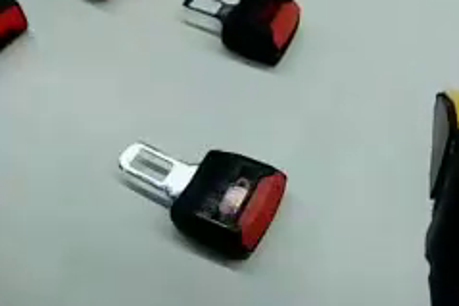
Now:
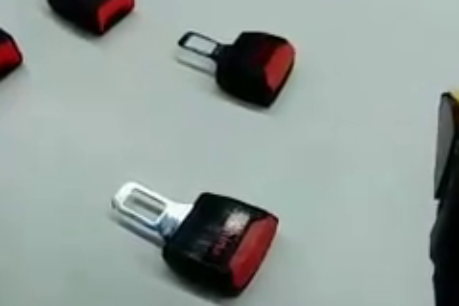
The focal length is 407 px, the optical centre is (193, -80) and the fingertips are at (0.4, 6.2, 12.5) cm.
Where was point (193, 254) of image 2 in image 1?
[202, 213]
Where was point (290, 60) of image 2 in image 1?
[296, 19]
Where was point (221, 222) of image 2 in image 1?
[230, 179]
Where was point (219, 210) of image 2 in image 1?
[227, 167]
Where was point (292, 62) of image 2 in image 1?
[298, 21]
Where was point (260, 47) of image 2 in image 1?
[265, 6]
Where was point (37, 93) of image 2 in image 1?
[43, 57]
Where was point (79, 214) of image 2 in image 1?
[85, 179]
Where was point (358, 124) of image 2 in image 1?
[364, 82]
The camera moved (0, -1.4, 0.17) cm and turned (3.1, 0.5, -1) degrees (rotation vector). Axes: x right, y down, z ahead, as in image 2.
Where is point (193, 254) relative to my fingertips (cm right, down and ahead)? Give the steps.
Match in image 1: (202, 213)
Lens distortion: too large to triangulate
Depth ~ 14.5 cm
Right of the camera ~ 0.0 cm
Down from the camera ~ 15.9 cm
From the fingertips = (right, down, depth) - fingertips = (0.0, 15.9, 14.5) - (0.4, 6.2, 12.5) = (-0.4, 9.7, 2.0) cm
Between the fingers? no
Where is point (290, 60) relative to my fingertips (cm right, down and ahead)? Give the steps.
Match in image 1: (296, 19)
Lens distortion: too large to triangulate
Depth ~ 28.6 cm
Right of the camera ~ 7.3 cm
Down from the camera ~ 10.5 cm
From the fingertips = (right, down, depth) - fingertips = (7.3, 10.5, 28.6) - (0.4, 6.2, 12.5) = (6.9, 4.3, 16.1) cm
Between the fingers? no
